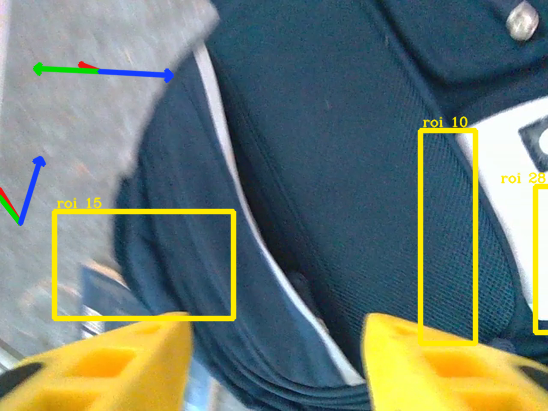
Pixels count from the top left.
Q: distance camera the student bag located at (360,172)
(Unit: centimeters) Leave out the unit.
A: 18.0
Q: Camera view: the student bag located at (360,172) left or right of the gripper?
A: right
